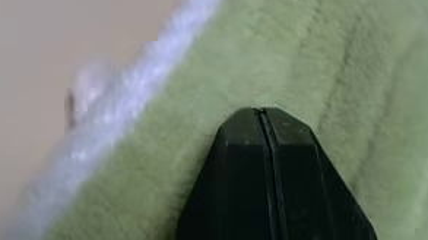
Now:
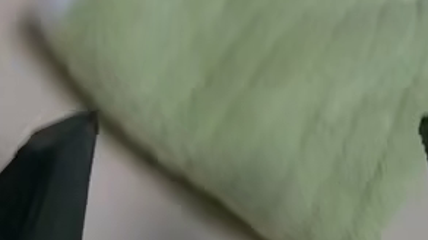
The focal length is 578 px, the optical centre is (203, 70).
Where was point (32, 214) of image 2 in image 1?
on the gripper
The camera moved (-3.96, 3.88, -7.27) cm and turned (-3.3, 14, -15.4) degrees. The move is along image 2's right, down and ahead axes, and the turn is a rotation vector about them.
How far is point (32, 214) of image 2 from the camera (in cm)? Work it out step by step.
Same point in image 1: it moves with the camera, so can't triangulate
Depth by eye ≈ 8.1 cm
